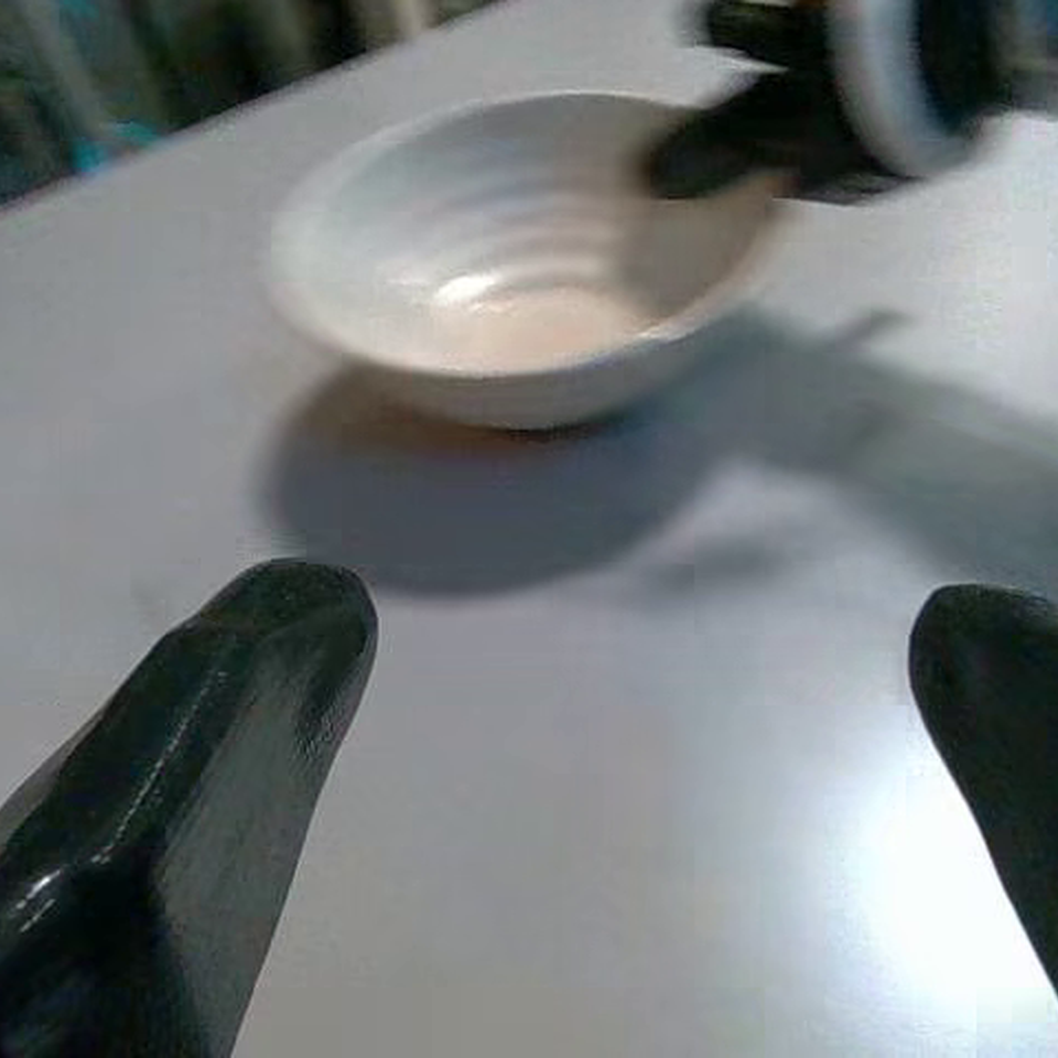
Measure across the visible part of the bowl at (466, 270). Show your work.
Actual size ≈ 15.3 cm
Edge pixels: (273, 295), (769, 233)
Size in pixels = √((769 - 273)² + (295 - 233)²) = 500 px
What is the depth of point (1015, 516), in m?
0.23
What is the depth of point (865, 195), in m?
0.26
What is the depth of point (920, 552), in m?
0.23
